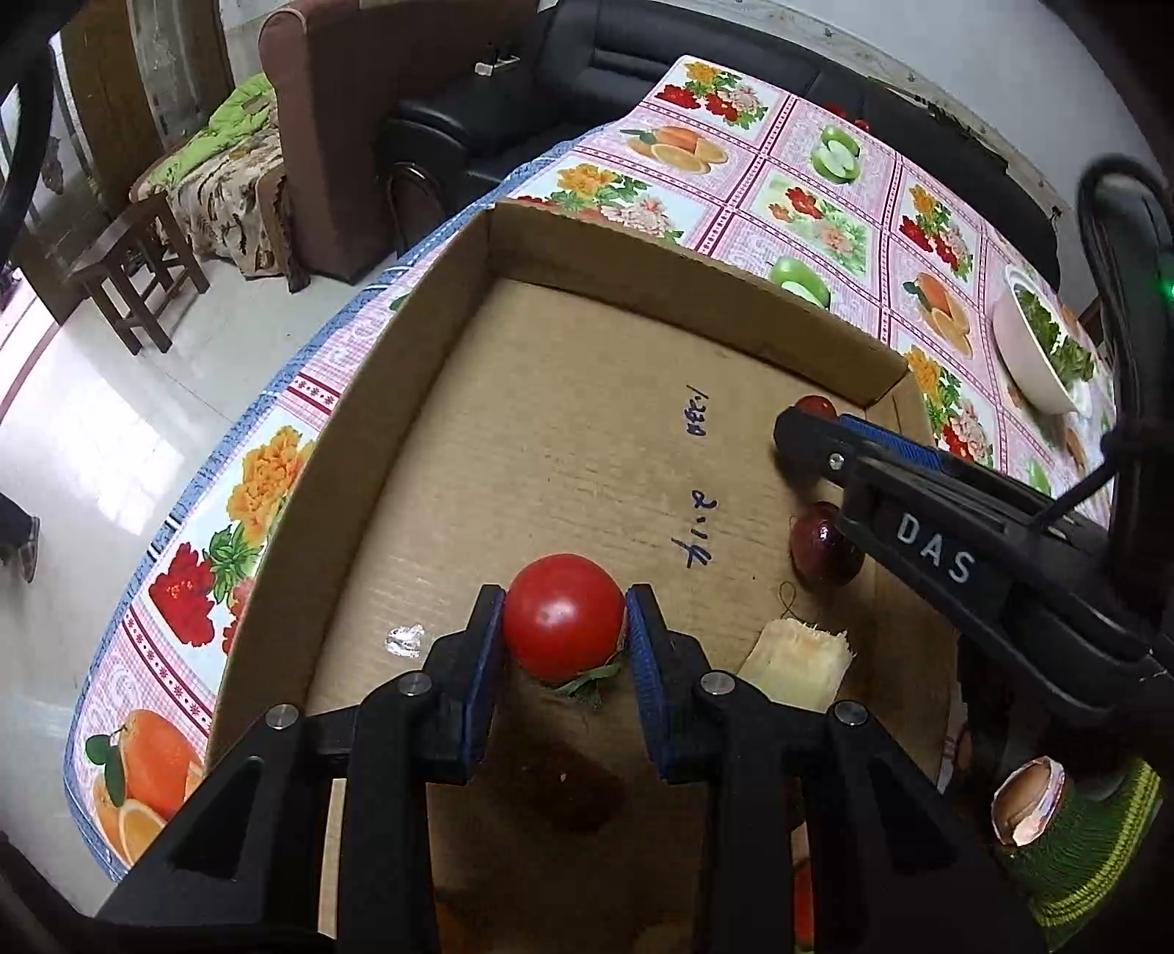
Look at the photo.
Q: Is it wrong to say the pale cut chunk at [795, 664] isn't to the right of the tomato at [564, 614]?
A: yes
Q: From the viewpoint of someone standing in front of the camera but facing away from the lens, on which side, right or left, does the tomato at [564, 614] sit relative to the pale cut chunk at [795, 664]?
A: left
